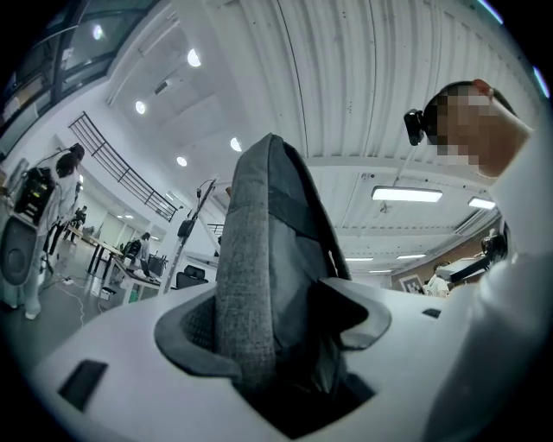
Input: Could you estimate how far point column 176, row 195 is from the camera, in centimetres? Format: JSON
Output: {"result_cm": 299}
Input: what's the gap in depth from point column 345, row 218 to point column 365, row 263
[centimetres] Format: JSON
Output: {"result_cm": 155}
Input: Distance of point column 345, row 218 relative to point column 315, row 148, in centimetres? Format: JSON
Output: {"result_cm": 162}
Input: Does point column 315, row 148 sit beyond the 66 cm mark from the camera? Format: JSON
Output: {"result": true}
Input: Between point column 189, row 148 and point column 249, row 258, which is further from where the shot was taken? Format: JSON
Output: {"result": "point column 189, row 148"}
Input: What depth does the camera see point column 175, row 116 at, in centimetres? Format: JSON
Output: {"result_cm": 120}
